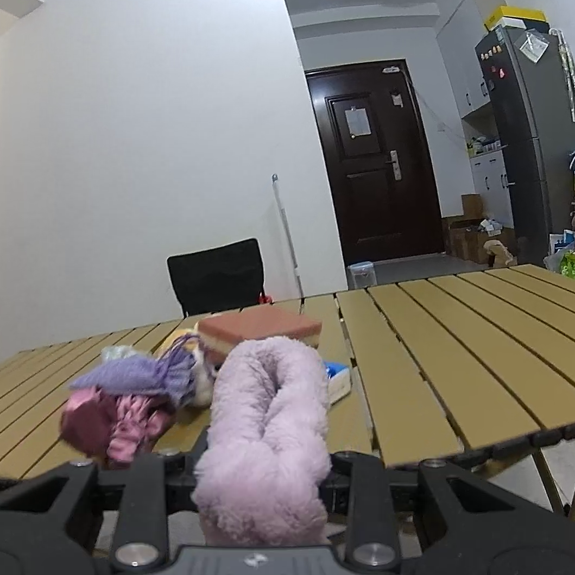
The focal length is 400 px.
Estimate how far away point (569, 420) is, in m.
0.215
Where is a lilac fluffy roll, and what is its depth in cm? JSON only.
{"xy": [263, 465], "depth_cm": 9.5}
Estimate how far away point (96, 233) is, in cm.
198.8
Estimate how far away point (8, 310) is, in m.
2.206
